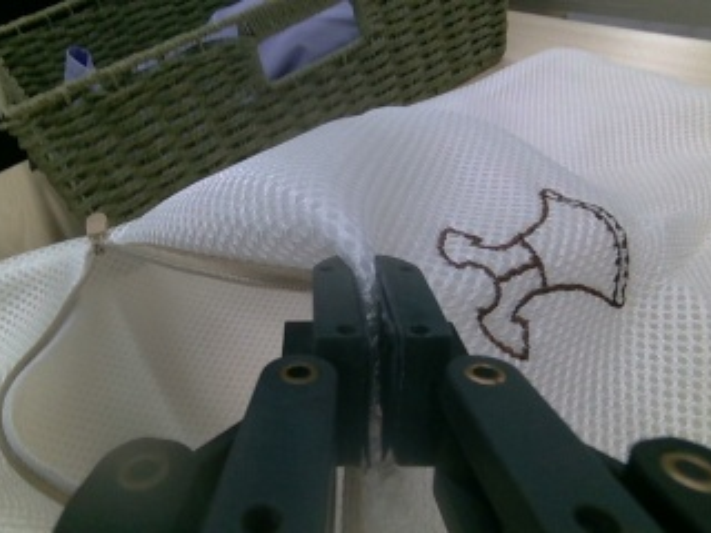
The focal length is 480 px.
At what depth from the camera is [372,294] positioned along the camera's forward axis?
10.0 centimetres

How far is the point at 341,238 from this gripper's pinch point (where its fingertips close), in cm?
1.3

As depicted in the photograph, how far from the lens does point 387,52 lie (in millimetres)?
362

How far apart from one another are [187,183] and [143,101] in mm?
59

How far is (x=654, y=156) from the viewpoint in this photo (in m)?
0.295

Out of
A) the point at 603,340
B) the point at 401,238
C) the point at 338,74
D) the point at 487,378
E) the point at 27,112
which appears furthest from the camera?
the point at 338,74

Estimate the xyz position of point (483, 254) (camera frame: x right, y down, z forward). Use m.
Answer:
(0.046, -0.004, 0.177)

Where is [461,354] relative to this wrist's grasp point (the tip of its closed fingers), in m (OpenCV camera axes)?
(0.017, 0.008, -0.030)

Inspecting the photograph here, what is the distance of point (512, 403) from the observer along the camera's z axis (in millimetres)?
66

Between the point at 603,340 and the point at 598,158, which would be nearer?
the point at 603,340

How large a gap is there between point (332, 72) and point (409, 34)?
7.0 centimetres

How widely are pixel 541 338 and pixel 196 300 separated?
125 millimetres

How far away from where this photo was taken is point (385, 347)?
0.282 feet

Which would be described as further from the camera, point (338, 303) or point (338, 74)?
point (338, 74)

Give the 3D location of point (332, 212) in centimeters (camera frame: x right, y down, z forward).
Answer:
(-0.6, -1.3, 11.9)

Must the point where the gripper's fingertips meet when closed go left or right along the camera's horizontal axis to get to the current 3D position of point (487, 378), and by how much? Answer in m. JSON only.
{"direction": "right", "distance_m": 0.019}

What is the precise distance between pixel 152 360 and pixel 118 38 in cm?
43.9

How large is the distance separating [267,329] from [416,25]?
12.09 inches

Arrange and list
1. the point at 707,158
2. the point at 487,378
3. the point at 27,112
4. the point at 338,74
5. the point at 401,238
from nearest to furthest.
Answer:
the point at 487,378 → the point at 401,238 → the point at 27,112 → the point at 707,158 → the point at 338,74

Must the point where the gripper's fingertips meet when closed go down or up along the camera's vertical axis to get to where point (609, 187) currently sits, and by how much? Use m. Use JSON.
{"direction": "up", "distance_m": 0.051}

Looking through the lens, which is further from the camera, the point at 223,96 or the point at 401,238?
the point at 223,96

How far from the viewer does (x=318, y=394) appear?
2.58 inches

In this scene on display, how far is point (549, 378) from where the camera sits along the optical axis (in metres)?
0.185

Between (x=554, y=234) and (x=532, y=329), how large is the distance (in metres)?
0.038

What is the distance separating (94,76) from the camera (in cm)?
25.7

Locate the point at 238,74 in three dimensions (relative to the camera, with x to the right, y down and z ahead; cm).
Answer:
(-7.6, -12.4, 30.7)

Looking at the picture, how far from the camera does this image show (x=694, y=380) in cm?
19.4
